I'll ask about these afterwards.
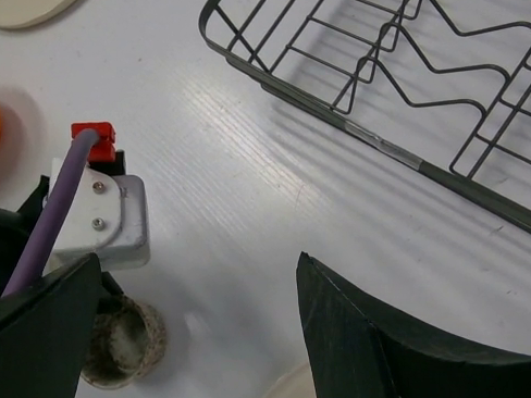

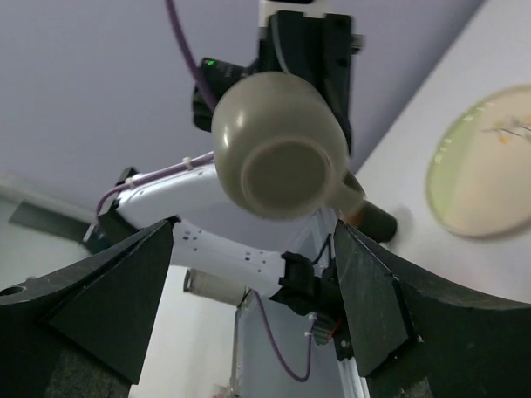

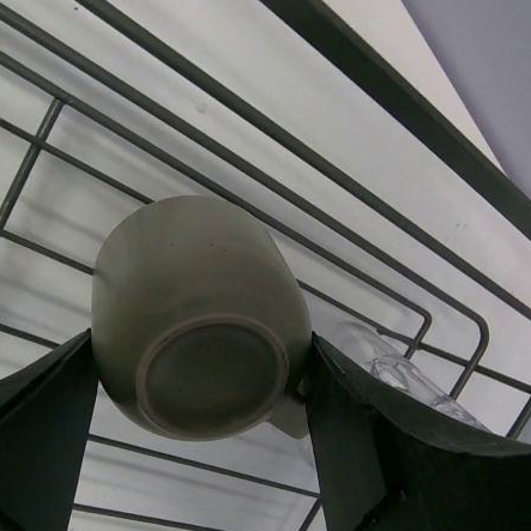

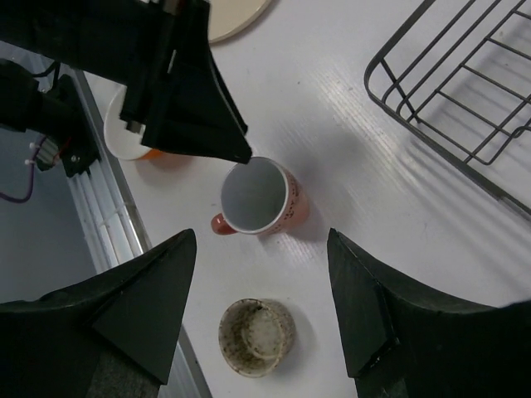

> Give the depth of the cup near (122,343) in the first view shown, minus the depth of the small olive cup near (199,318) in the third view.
246 mm.
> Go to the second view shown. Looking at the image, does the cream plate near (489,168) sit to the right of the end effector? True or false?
True.
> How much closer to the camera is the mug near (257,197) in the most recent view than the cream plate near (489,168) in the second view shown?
127 mm.
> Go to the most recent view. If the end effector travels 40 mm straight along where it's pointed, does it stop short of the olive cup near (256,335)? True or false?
False.
